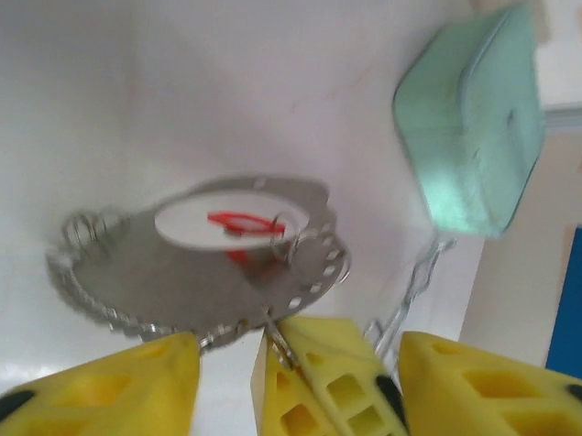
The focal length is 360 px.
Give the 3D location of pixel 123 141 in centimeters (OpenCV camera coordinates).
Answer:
(-10.9, -5.0, 23.4)

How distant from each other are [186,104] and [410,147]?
29.9 centimetres

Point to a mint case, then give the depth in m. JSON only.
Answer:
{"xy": [475, 125], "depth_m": 0.399}

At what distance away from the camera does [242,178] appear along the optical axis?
0.301 m

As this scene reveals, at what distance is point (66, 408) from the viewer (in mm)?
60

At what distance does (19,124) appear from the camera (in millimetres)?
197

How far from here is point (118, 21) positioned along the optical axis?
22.3 cm

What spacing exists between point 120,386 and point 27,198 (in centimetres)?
18.0

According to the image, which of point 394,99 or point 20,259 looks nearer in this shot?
point 20,259

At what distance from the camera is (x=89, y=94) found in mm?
217

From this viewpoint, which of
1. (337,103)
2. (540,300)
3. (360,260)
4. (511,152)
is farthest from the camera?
(540,300)

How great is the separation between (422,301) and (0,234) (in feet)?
1.713

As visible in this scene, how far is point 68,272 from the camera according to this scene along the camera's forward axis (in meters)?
0.221

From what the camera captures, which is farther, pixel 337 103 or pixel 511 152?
pixel 511 152

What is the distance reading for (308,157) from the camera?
0.350m

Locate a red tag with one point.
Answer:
(238, 225)

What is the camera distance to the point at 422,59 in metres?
0.450

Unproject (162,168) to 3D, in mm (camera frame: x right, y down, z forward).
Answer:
(-91, -35, 254)

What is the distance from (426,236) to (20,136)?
0.494 m
